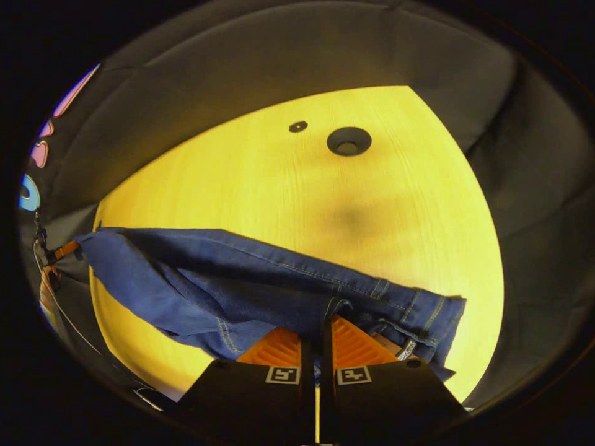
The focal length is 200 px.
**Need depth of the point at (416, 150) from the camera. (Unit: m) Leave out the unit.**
0.179

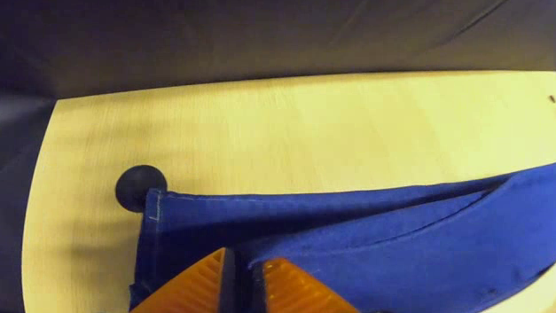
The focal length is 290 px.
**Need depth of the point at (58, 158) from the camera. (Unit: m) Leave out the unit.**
0.241

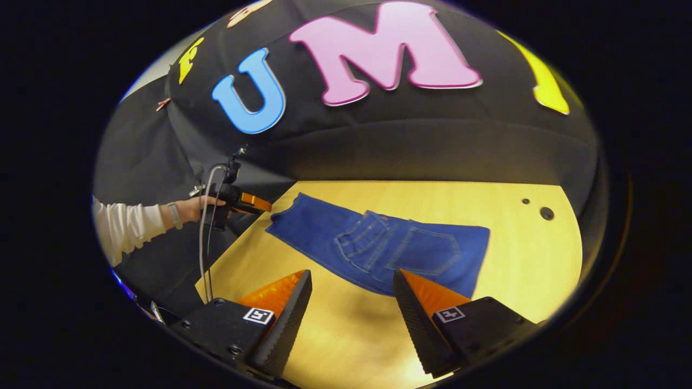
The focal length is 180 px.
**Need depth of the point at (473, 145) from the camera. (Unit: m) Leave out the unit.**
0.310

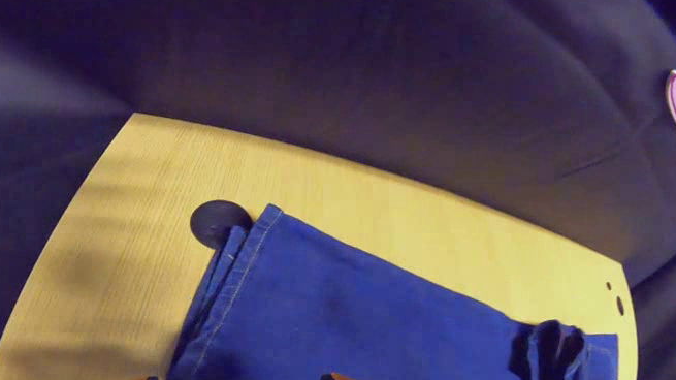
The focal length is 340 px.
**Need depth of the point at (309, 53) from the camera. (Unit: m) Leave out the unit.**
0.230

